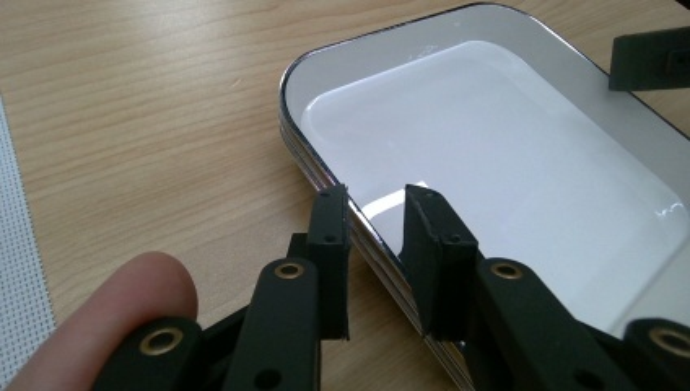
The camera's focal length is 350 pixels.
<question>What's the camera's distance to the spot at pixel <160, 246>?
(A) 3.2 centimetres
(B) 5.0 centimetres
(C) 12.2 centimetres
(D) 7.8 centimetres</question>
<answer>(C) 12.2 centimetres</answer>
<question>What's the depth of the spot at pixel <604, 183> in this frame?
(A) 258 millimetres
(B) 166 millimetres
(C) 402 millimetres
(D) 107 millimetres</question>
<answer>(B) 166 millimetres</answer>
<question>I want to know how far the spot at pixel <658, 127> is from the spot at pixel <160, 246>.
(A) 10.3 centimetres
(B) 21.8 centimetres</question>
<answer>(B) 21.8 centimetres</answer>
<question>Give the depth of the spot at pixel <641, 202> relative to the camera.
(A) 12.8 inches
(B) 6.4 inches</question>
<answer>(B) 6.4 inches</answer>
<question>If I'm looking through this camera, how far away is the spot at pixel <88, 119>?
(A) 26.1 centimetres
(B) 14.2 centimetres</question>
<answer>(B) 14.2 centimetres</answer>
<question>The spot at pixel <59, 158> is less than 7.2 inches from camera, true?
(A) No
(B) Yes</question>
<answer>(B) Yes</answer>
